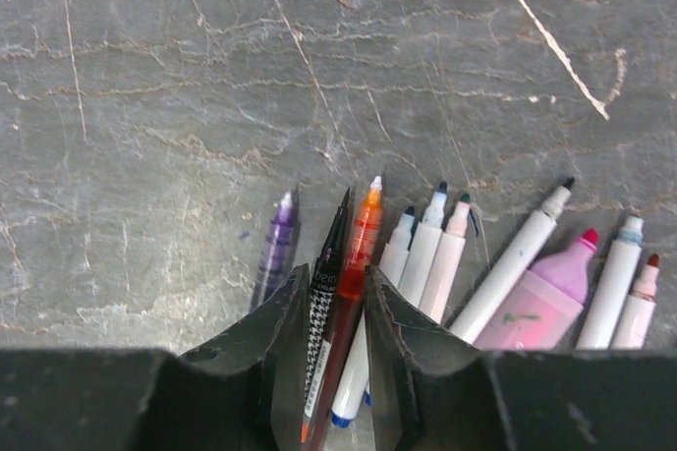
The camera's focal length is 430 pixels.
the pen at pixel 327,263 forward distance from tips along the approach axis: 0.7 cm
